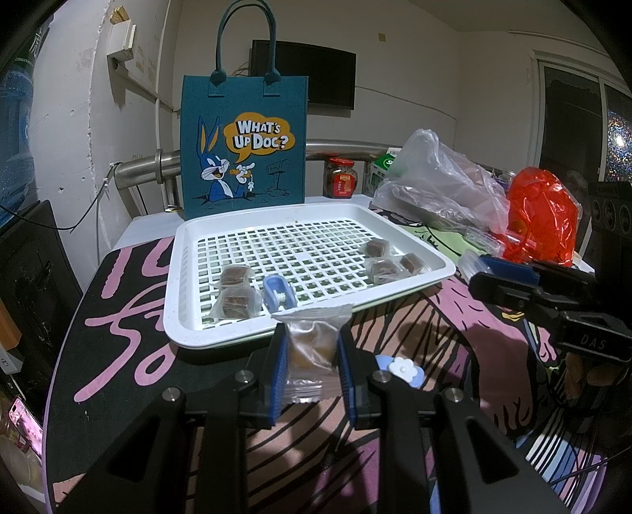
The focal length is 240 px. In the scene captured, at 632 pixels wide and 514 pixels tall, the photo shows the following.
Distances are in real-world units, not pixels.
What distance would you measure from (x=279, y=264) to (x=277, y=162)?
0.915ft

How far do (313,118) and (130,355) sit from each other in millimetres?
1775

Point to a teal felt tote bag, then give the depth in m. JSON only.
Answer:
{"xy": [243, 146], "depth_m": 0.429}

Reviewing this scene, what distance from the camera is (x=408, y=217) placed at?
0.496 m

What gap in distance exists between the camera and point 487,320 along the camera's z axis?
0.754 feet

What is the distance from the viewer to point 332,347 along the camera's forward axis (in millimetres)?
114

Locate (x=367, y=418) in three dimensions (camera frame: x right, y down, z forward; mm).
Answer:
(17, 47, 64)

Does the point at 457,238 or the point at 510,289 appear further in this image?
the point at 457,238

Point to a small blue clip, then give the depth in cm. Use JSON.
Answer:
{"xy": [277, 299], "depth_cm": 21.1}

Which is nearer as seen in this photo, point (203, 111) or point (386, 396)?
point (386, 396)

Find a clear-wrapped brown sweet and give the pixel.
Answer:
[310,346]

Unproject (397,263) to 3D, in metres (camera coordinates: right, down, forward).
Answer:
(0.101, -0.004, 0.277)

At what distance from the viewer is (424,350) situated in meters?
0.199

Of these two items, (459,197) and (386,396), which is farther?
(459,197)

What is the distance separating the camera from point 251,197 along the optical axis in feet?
1.571

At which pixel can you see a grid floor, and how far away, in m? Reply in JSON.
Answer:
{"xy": [263, 250], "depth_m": 0.320}

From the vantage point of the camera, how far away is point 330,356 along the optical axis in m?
0.114

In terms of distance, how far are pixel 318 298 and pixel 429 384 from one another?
0.133m

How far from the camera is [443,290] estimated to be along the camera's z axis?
0.924 ft

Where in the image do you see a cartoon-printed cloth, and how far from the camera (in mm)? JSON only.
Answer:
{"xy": [119, 316], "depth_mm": 200}

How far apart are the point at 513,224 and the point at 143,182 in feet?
2.665

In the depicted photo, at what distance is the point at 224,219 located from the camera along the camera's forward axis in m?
0.360
